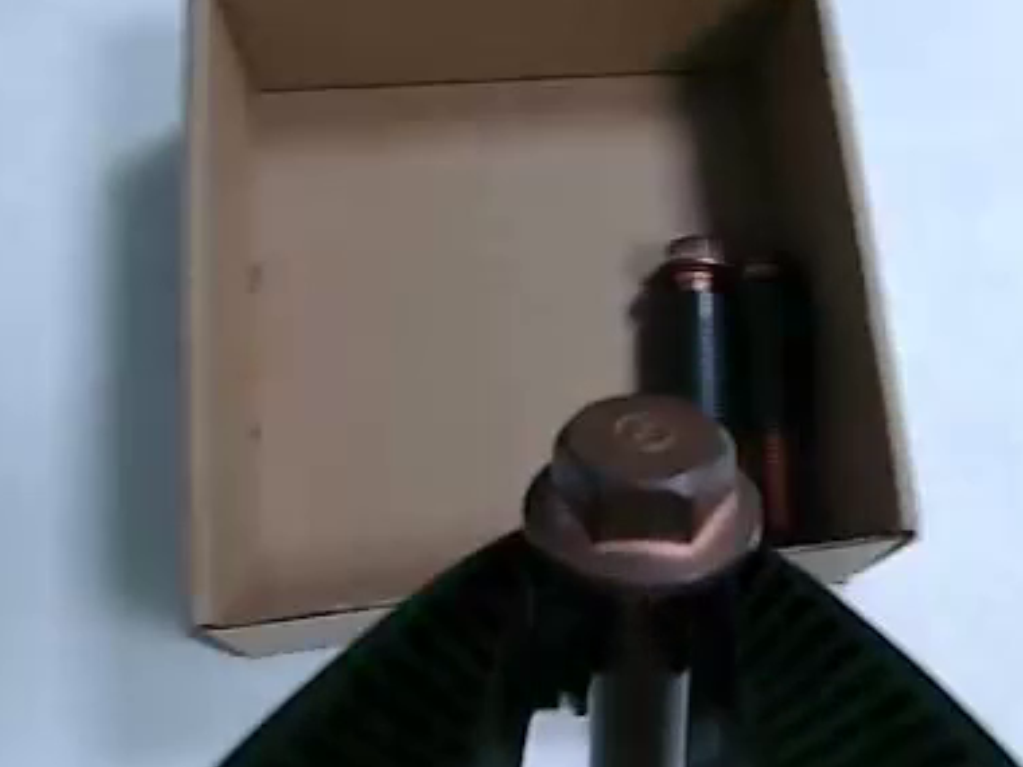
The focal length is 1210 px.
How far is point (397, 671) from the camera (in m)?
0.106
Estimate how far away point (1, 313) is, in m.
0.317
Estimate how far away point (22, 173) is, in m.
0.332
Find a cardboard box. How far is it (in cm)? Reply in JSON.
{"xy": [450, 157], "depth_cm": 34.4}
